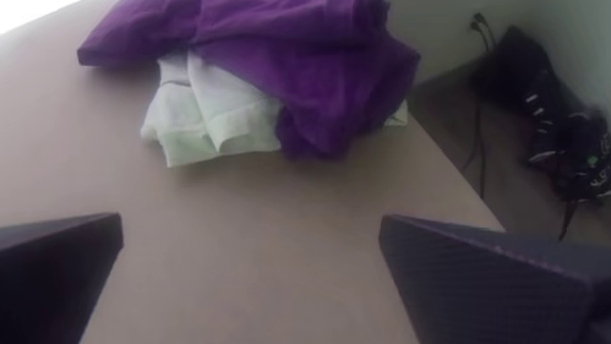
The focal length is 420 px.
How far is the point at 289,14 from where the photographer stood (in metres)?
0.273

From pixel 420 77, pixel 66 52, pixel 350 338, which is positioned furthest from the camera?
pixel 420 77

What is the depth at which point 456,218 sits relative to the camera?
312 millimetres

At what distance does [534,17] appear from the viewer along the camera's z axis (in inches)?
53.07

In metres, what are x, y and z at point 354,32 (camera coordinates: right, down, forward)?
(0.034, -0.091, 0.266)

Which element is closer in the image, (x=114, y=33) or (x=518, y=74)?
(x=114, y=33)

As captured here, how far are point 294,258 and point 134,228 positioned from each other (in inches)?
4.67

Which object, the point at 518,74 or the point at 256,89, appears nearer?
the point at 256,89

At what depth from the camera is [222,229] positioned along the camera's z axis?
296 mm

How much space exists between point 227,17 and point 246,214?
0.483ft

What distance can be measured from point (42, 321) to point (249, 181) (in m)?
0.253

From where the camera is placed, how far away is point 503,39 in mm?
1362

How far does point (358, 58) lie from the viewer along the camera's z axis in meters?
0.284

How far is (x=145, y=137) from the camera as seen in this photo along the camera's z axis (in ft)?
1.063

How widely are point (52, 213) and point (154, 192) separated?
0.088 metres

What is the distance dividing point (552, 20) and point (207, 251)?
1520 mm

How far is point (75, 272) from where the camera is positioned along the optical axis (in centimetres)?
7.9

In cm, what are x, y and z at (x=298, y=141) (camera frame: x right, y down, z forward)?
(-0.5, -2.2, 30.1)

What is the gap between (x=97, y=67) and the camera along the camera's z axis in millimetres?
371

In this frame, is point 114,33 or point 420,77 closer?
point 114,33

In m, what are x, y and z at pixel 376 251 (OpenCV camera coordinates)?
(0.051, 0.057, 0.296)

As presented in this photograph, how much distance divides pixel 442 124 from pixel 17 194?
1327 mm

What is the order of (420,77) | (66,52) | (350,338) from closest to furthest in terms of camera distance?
(350,338), (66,52), (420,77)
